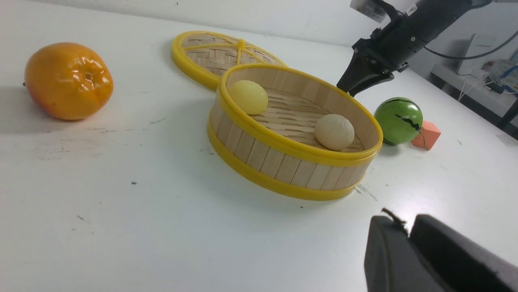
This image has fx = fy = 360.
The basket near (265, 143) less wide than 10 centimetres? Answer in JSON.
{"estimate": false}
